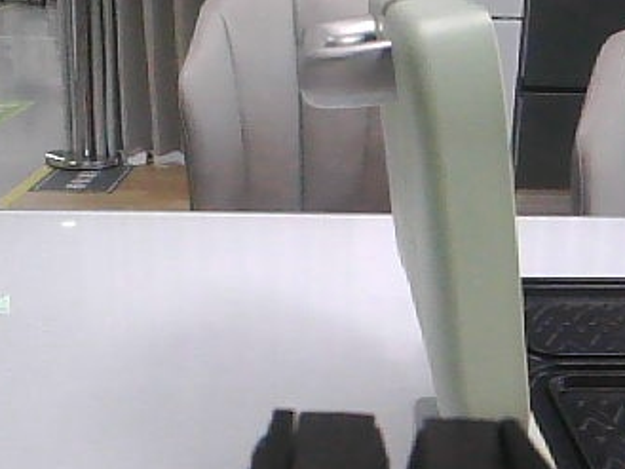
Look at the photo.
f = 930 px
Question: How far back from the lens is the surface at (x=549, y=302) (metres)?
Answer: Around 0.561 metres.

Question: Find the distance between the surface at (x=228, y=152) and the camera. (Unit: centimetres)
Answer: Around 169.0 centimetres.

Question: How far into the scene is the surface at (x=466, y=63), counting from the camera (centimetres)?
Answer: Around 30.1 centimetres.

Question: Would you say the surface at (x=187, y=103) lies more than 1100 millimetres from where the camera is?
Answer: Yes.

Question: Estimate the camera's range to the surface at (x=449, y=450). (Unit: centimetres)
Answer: Around 10.3 centimetres.

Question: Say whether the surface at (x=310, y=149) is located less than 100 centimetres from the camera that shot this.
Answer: No.

